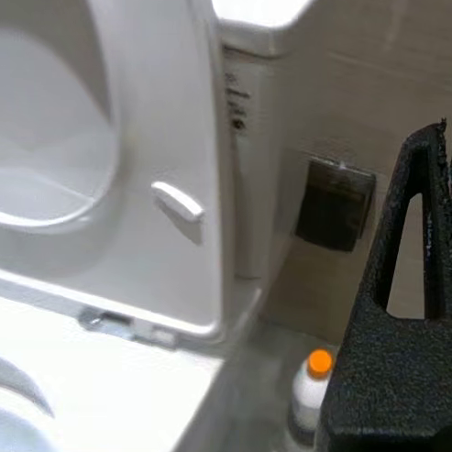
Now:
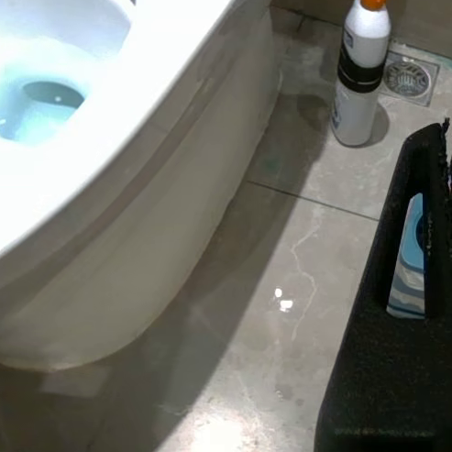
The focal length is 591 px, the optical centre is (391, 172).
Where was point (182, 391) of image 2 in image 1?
out of view
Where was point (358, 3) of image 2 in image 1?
[305, 371]
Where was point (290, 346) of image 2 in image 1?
out of view
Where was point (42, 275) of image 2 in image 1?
out of view
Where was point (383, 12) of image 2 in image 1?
[329, 378]
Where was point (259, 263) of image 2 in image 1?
out of view
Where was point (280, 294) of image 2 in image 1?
out of view
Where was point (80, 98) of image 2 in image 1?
out of view
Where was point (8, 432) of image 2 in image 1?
out of view
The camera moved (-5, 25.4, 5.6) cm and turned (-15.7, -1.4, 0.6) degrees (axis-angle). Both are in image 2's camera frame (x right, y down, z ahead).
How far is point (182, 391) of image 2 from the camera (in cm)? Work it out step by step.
Same point in image 1: out of view, so can't triangulate
Depth ≈ 67.8 cm
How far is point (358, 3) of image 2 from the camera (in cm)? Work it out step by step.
Same point in image 1: (305, 371)
Lens distortion: small
Corrected for the turn = (305, 371) rotated by (15.7, 1.4, -0.6) degrees = (325, 202)
Parallax in y = 202 - 3 = 199 px
Pixels from centre = 202 - 172 = 30 px
Depth = (focal length · move down - pixels from centre · move ahead) / parallax = (591 · 25.4 - 30 · 5.6) / 199 = (15011.4 - 168) / 199 = 14843.4 / 199 = 74.6 cm
